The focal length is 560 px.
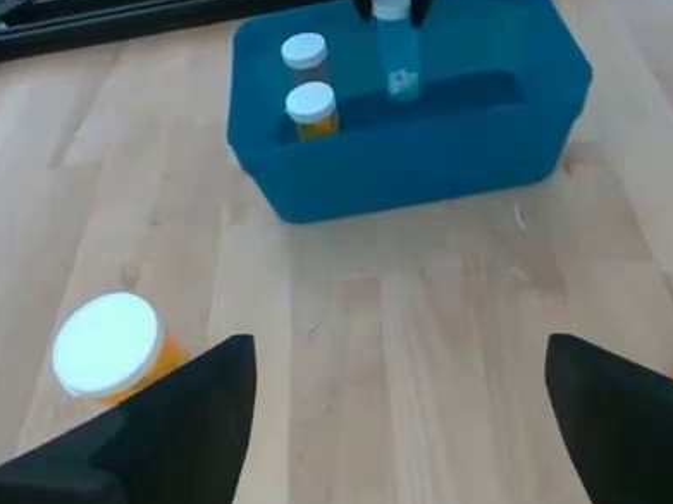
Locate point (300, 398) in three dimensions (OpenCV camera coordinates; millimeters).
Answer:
(-17, 70, 267)

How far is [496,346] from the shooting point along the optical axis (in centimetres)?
26.4

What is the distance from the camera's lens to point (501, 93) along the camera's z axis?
366mm

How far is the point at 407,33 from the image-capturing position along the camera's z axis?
0.31 metres

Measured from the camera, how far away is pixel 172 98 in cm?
43.2

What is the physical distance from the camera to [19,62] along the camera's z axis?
1.660ft

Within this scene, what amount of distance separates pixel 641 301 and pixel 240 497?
0.21m

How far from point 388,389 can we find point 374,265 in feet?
0.24

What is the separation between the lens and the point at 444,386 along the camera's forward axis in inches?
10.11

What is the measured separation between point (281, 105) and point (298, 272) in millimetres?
124

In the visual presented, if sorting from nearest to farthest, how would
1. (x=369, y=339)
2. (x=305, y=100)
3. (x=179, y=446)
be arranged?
(x=179, y=446)
(x=369, y=339)
(x=305, y=100)

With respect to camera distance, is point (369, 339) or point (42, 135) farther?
point (42, 135)

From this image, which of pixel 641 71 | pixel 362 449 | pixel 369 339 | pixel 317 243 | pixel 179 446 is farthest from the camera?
pixel 641 71

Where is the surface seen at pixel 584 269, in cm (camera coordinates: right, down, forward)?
(12.6, 0.9, 27.9)

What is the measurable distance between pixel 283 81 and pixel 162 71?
5.76 inches

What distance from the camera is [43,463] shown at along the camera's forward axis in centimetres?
6.1

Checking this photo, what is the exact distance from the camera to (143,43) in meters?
0.49

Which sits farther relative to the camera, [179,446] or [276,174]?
[276,174]

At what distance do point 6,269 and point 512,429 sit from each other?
0.32m

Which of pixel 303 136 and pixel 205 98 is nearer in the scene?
pixel 303 136

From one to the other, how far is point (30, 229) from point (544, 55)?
1.125 ft

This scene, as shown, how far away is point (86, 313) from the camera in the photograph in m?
0.24

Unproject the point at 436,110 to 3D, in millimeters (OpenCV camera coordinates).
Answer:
(66, -93, 368)
